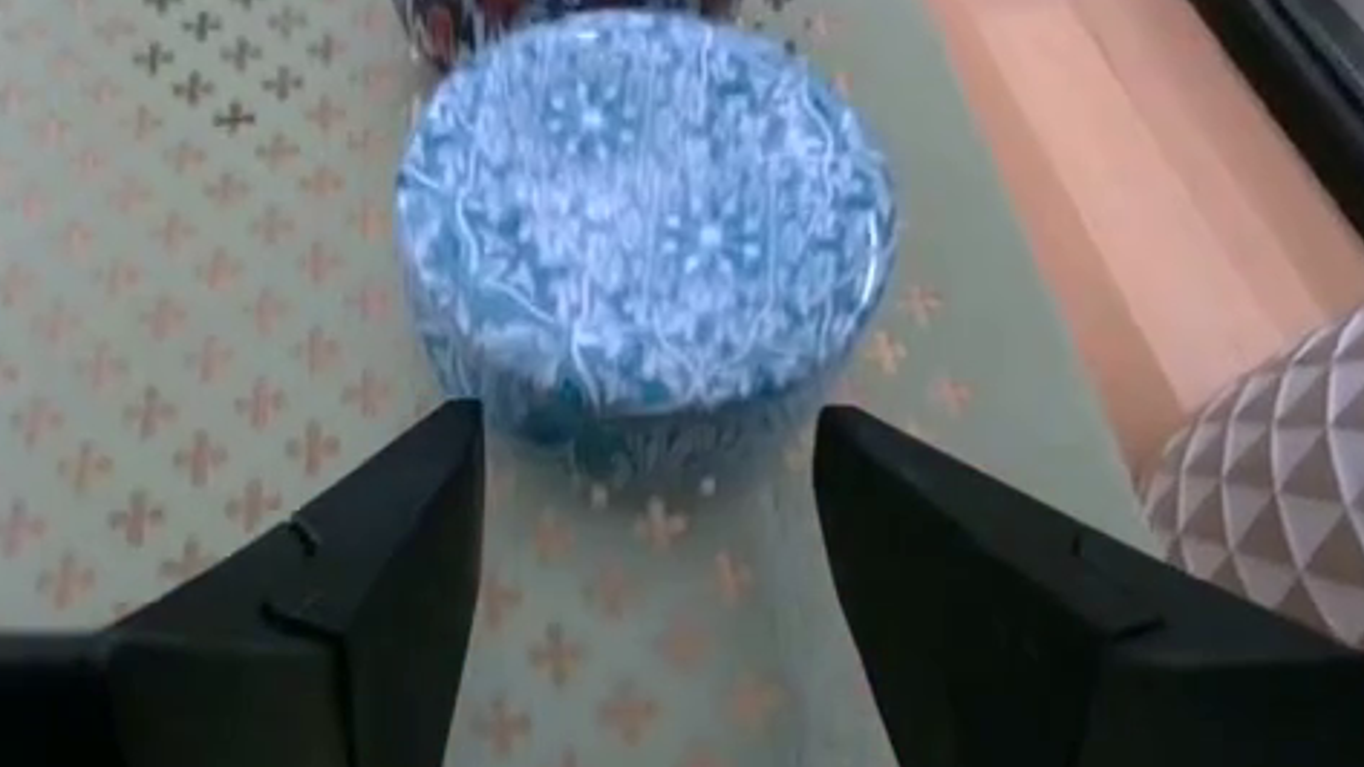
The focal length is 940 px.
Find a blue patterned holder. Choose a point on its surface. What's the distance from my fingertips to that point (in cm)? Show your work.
Where the fingertips would meet: pixel (665, 452), depth ≈ 10.9 cm
Blue patterned holder: pixel (650, 214), depth ≈ 11.1 cm
Forward = object depth − fingertip depth = 11.1 − 10.9 = 0.2 cm
Right of the fingertips ≈ -0.2 cm
Down from the fingertips ≈ -2.8 cm
Distance = √(forward² + right² + down²) = √(0.2² + (-0.2)² + (-2.8)²) = 2.8 cm
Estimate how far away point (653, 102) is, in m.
0.121
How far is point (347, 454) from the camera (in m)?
0.135
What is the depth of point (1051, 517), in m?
0.076
